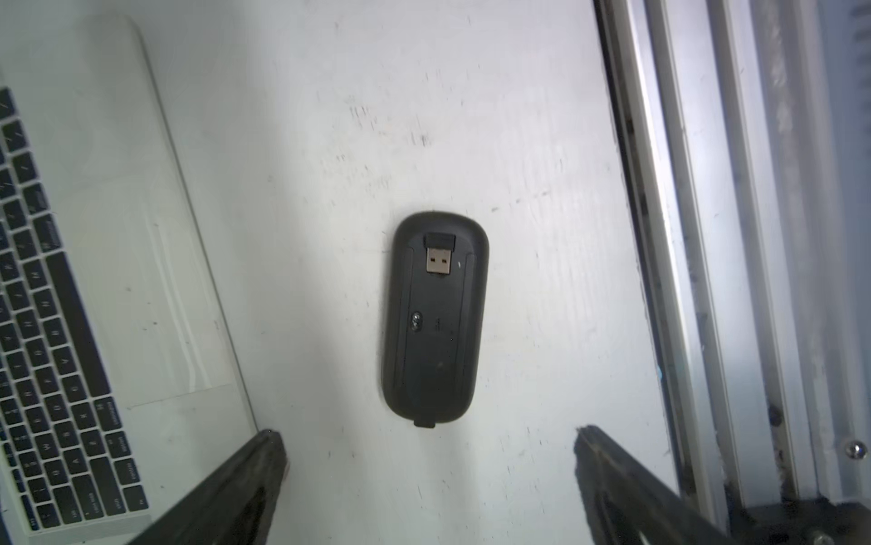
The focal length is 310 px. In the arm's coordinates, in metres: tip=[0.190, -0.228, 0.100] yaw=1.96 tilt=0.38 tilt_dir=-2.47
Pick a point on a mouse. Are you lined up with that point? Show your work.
Mouse: pixel (433, 319)
Spot straight below the gripper: (444, 354)
Gap right in the image ≈ -0.006 m
Gap up in the image ≈ 0.018 m
Image right, in the arm's axes = (cos(yaw), sin(yaw)) = (cos(1.96), sin(1.96)) = (-0.379, 0.925)
Image up, in the arm's axes = (-sin(yaw), cos(yaw)) = (-0.925, -0.379)
Move = gap right × image right + gap up × image up = -0.006 × (-0.379, 0.925) + 0.018 × (-0.925, -0.379) = (-0.014, -0.012) m
Goal = tip + move = (0.190, -0.228) + (-0.014, -0.012) = (0.176, -0.240) m
Length of the move = √((-0.014)² + (-0.012)²) = 0.018 m
Lined up (within 0.02 m)? 0.018 < 0.02, so yes
